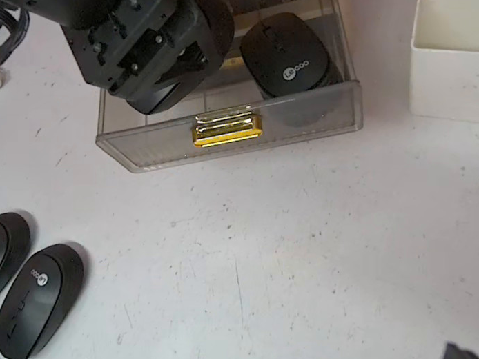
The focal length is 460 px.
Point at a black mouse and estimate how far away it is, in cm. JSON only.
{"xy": [45, 290], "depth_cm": 41.8}
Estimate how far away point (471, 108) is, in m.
0.398
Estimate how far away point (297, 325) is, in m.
0.369
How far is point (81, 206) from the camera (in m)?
0.484
